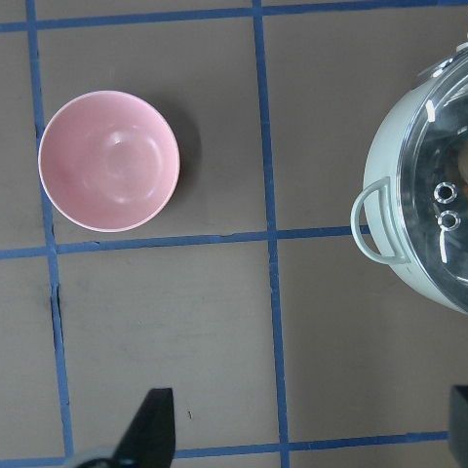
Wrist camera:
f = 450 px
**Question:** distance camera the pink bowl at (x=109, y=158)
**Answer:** 0.479 meters

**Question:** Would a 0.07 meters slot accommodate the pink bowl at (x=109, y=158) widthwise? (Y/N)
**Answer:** N

